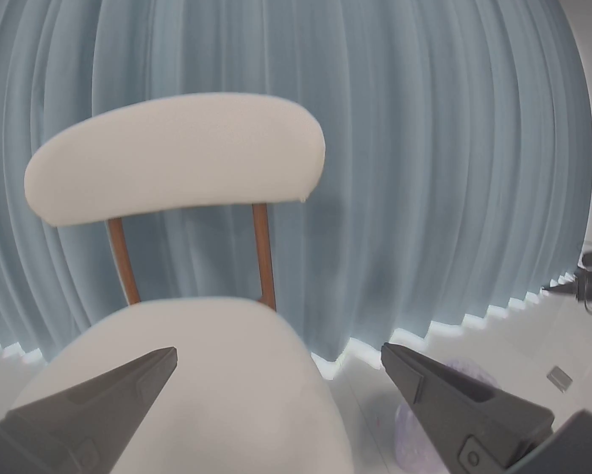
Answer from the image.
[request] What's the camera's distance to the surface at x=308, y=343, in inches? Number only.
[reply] 29.0
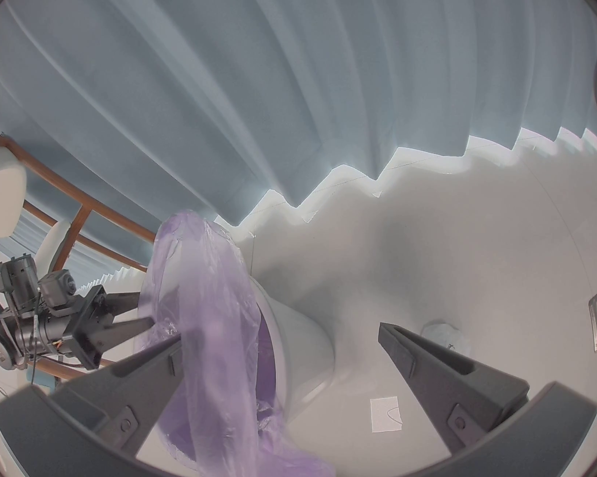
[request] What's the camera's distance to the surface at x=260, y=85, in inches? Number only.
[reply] 10.8
